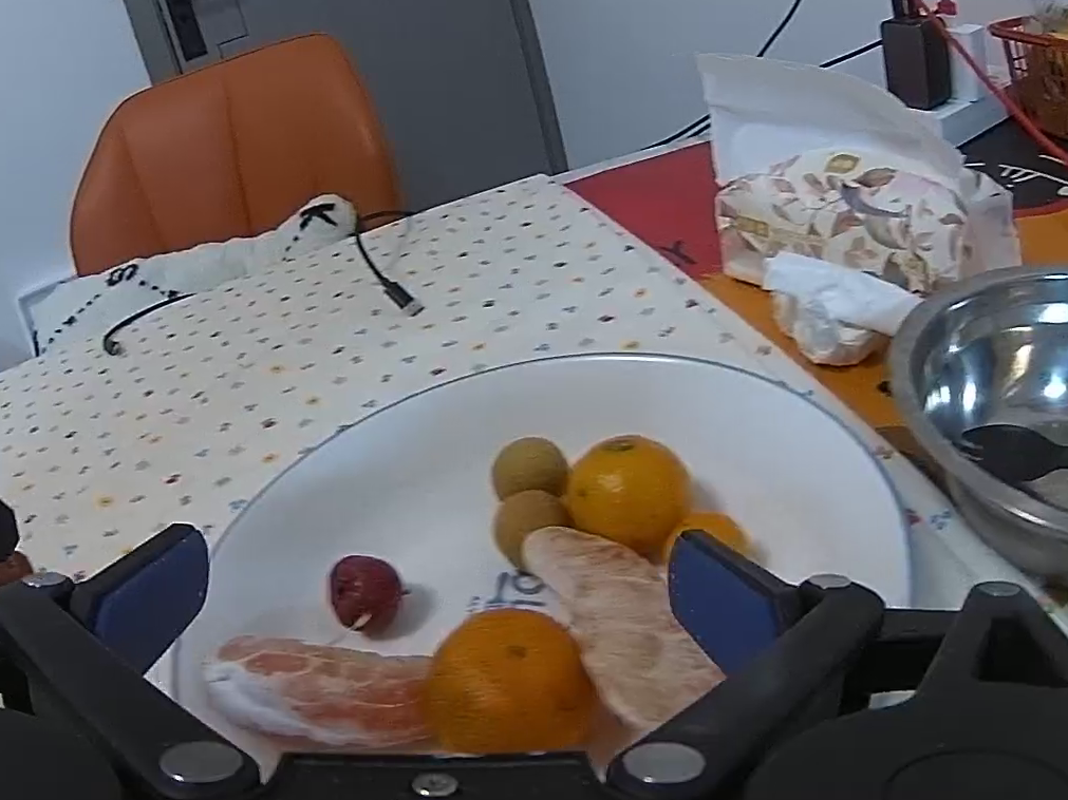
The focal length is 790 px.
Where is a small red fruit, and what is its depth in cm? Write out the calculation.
Pixel: (366, 592)
Edge pixels: (327, 579), (399, 608)
Apparent size = sqrt((399 - 327)^2 + (608 - 579)^2) = 78 px
True size: about 2.4 cm
Depth = focal length * true size / apparent size = 790 * 2.4 / 78 = 24.3 cm
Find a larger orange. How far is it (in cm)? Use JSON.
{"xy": [626, 489], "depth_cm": 22.3}
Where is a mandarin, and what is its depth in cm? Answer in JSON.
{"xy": [506, 681], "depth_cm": 16.8}
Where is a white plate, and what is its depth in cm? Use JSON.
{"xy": [814, 432], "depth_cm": 21.7}
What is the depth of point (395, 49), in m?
1.714
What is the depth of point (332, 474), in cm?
27.7
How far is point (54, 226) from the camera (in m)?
1.665
